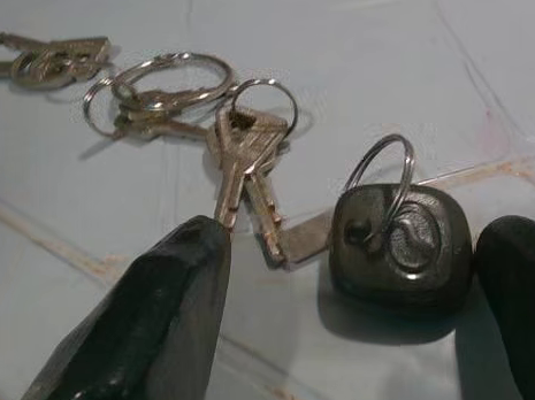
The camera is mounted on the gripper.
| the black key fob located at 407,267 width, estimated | 3 cm |
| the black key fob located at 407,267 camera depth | 9 cm |
